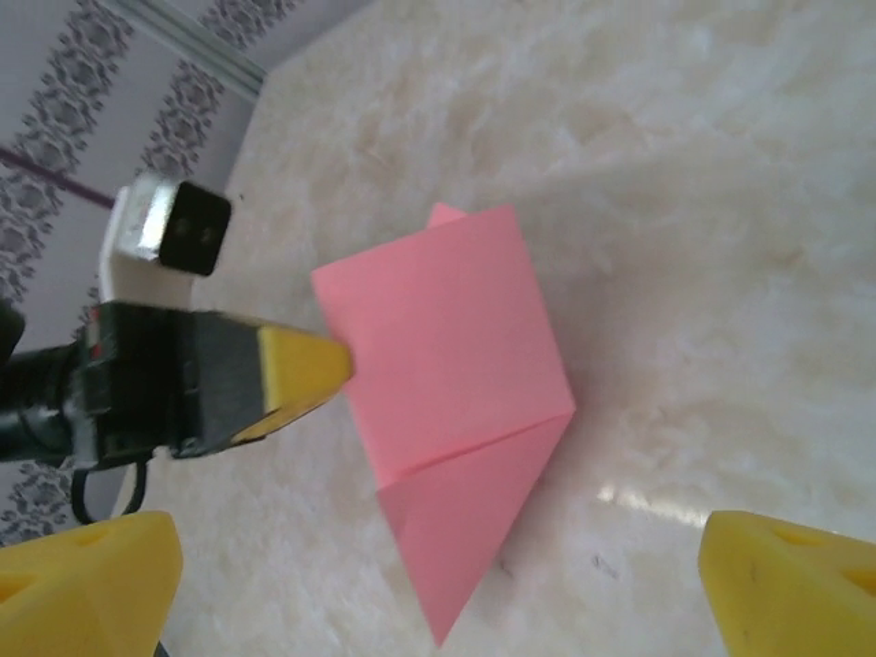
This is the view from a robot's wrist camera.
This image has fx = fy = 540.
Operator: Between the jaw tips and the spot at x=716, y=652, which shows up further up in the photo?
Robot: the jaw tips
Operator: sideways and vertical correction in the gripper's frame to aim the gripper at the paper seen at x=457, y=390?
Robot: right: 0.8 centimeters, down: 4.4 centimeters
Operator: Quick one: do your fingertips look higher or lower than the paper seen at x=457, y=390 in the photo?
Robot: lower
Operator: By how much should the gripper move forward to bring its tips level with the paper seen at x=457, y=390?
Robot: 11.9 centimeters
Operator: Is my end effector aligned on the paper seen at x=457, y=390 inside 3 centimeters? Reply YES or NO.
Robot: NO
